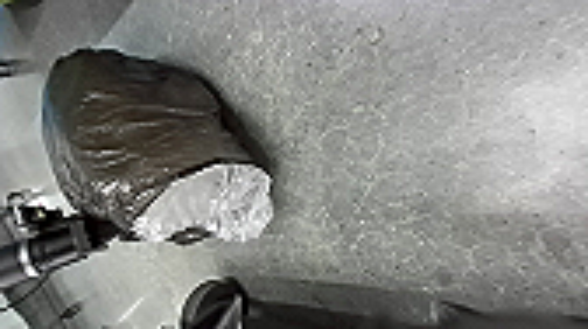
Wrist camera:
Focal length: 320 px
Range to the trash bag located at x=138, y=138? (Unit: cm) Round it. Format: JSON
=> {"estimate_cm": 38}
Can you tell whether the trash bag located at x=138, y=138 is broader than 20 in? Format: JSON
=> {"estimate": false}
